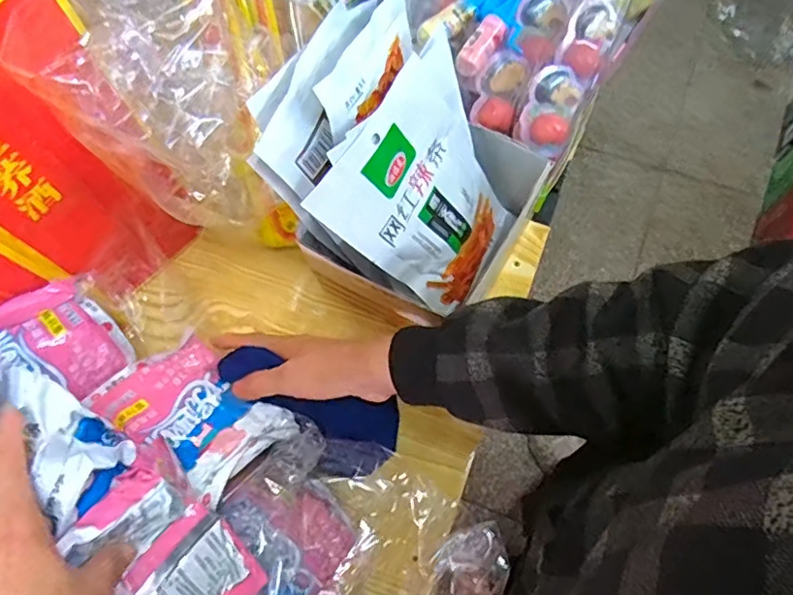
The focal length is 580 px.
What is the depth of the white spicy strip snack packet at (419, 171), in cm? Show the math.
Edges: (445, 31), (304, 210)
Actual span ≈ 19.8 cm
Span in the image = √((445 − 304)² + (210 − 31)²) = 228 px
Distance from the camera = focal length × actual span ÷ span in the image = 580 × 19.8 ÷ 228 = 50.4 cm
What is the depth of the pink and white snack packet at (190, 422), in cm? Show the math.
Edges: (85, 402), (297, 432)
Actual span ≈ 17.6 cm
Span in the image = √((297 − 85)² + (432 − 402)²) = 214 px
Distance from the camera = focal length × actual span ÷ span in the image = 580 × 17.6 ÷ 214 = 47.7 cm
